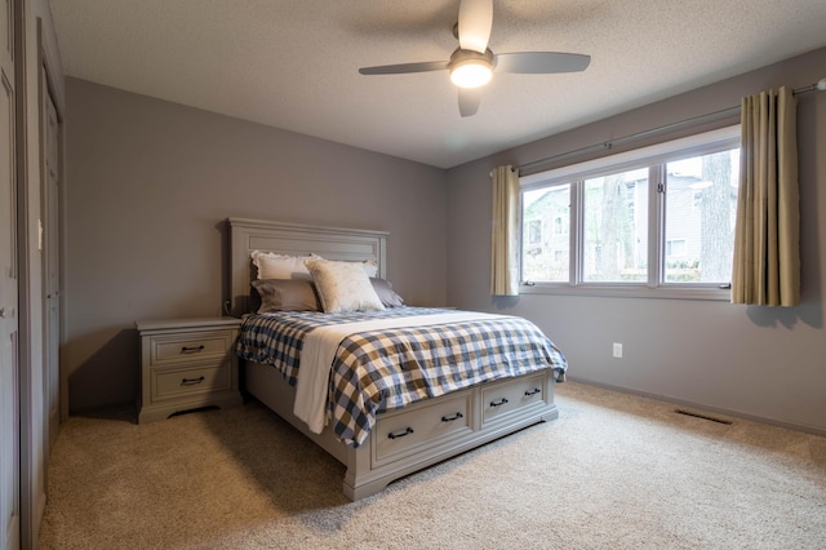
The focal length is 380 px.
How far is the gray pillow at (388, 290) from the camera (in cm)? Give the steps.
Edges: (374, 277), (396, 307)
Real size ≈ 34.1 cm
Size in the image = √((396 - 374)² + (307 - 277)²) = 37 px
Distance = focal length × real size / size in the image = 380 × 34.1 / 37 = 350.2 cm
